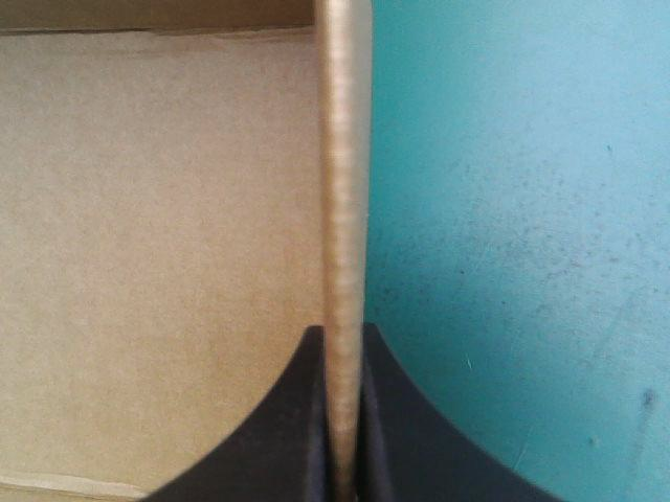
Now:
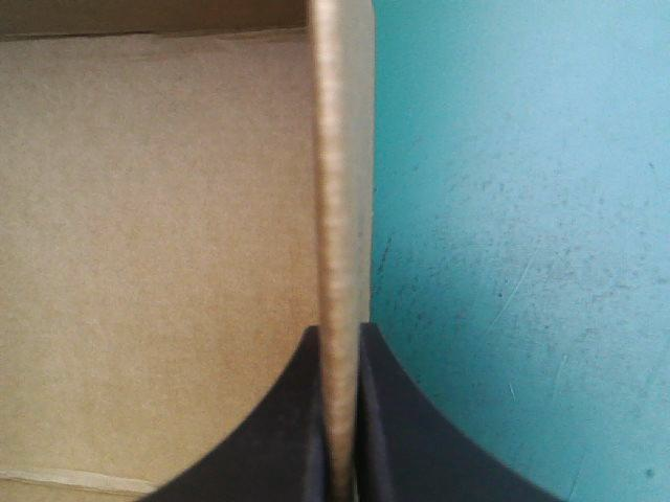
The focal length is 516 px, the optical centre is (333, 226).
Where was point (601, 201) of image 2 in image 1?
[560, 183]
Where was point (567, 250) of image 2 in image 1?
[526, 229]
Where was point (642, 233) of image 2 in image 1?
[597, 214]
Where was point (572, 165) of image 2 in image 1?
[534, 148]
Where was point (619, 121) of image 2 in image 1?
[581, 106]
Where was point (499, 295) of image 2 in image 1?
[461, 272]
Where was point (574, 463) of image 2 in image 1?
[522, 431]
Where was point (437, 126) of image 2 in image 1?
[410, 109]
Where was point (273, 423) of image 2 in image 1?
on the gripper
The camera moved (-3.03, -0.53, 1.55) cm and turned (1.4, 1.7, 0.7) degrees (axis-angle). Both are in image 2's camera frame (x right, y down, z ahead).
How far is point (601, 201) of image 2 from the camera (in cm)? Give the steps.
In image 1: (560, 183)
Lens distortion: small
Without the rotation = (560, 183) rotated by (-1.4, -1.7, -0.7) degrees = (541, 193)
Disparity in x = 541 - 601 = -60 px
Pixels from centre = 541 - 333 = 208 px
Depth = (focal length * move right - pixels from centre * move ahead) / disparity = (516 * (-3.03) - 208 * 1.55) / (-60) = (-1563.48 - 322.4) / (-60) = -1885.88 / (-60) = 31.4 cm
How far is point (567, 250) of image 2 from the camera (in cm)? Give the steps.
In image 1: (526, 229)
Lens distortion: small
Without the rotation = (526, 229) rotated by (-1.4, -1.7, -0.7) degrees = (509, 239)
Disparity in x = 509 - 567 = -58 px
Pixels from centre = 509 - 333 = 176 px
Depth = (focal length * move right - pixels from centre * move ahead) / disparity = (516 * (-3.03) - 176 * 1.55) / (-58) = (-1563.48 - 272.8) / (-58) = -1836.28 / (-58) = 31.7 cm
